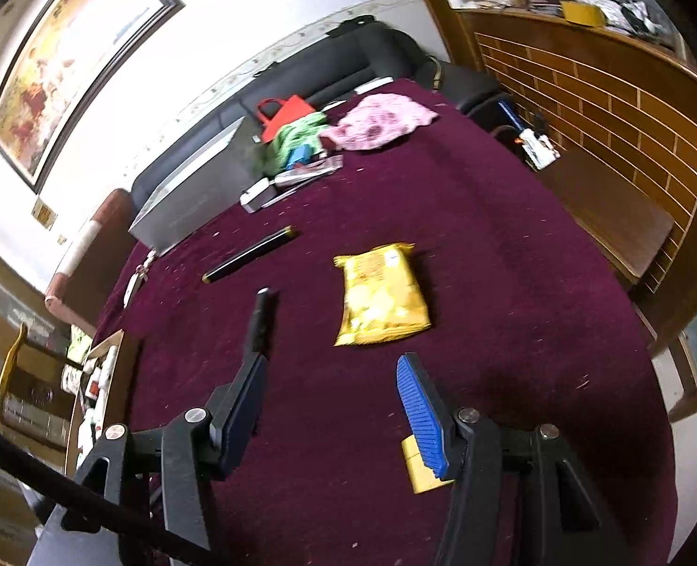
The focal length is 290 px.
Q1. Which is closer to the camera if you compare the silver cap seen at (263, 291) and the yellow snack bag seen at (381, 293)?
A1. the yellow snack bag

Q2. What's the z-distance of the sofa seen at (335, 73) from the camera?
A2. 110.5 cm

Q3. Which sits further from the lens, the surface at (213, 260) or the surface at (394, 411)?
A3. the surface at (213, 260)

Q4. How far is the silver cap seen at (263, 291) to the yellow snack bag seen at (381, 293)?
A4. 13.1 cm

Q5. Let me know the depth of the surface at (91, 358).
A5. 40.0 cm

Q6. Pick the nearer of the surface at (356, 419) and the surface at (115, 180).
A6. the surface at (356, 419)

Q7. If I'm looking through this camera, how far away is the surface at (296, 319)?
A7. 25.6 cm

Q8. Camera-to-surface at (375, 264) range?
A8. 21.6 cm

